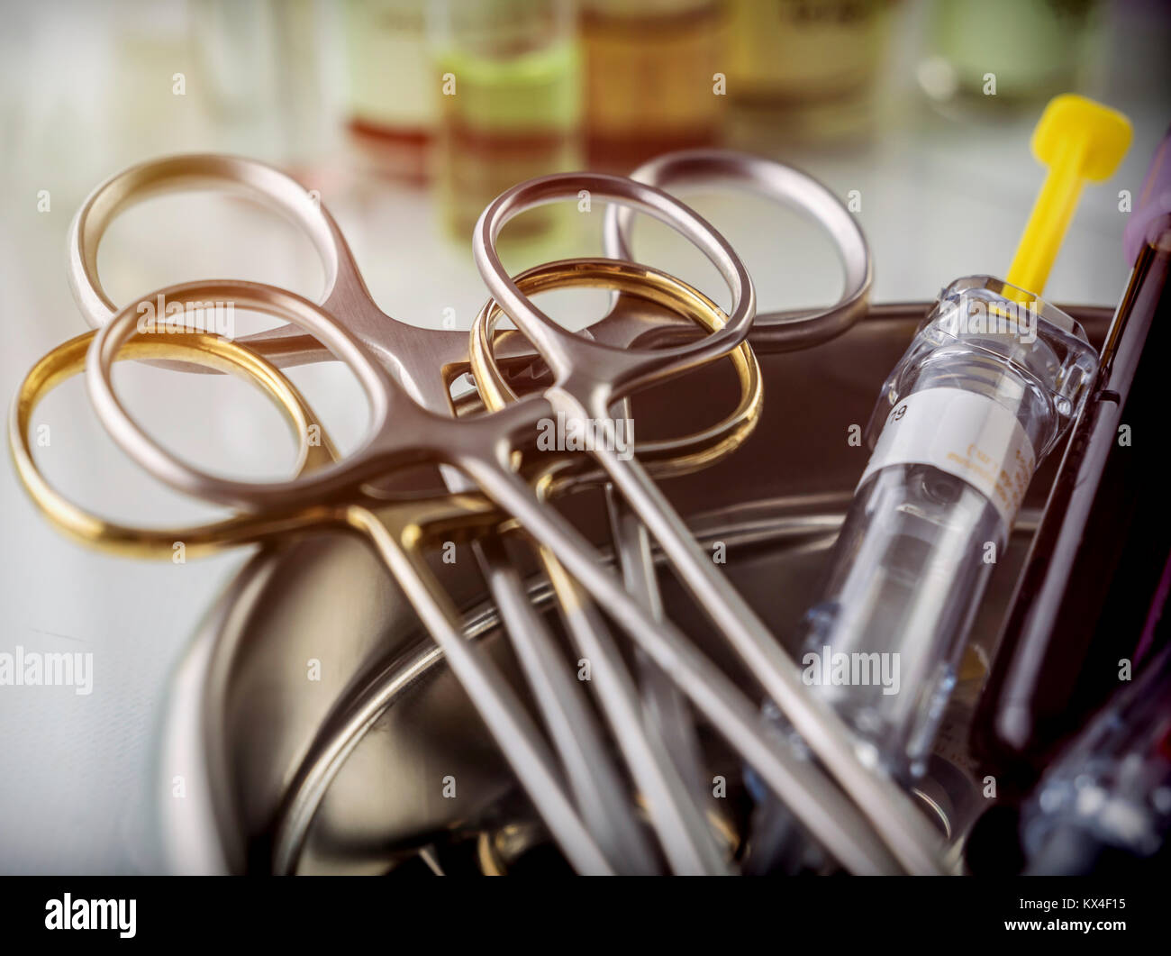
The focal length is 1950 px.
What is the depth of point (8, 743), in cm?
21.3
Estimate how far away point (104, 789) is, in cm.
20.4
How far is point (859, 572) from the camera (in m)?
0.193
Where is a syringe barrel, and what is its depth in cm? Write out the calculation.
Position in the image: (939, 508)
Endpoints: (866, 755), (1020, 291)
Span in pixels = √((1020 − 866)² + (755 − 291)²) = 489 px
Physical span ≈ 4.9 cm
Depth = focal length × physical span / span in pixels = 1950 × 4.9 / 489 = 19.5 cm
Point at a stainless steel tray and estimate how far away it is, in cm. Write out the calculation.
Position in the image: (424, 725)
Endpoints: (164, 803), (1105, 324)
Span in pixels = √((1105 − 164)² + (803 − 324)²) = 1056 px
Physical span ≈ 10.3 cm
Depth = focal length × physical span / span in pixels = 1950 × 10.3 / 1056 = 19.0 cm
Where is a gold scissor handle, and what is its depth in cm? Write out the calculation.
Position in the image: (144, 535)
Endpoints: (8, 440), (336, 456)
Span in pixels = √((336 − 8)² + (456 − 440)²) = 328 px
Physical span ≈ 3.1 cm
Depth = focal length × physical span / span in pixels = 1950 × 3.1 / 328 = 18.4 cm
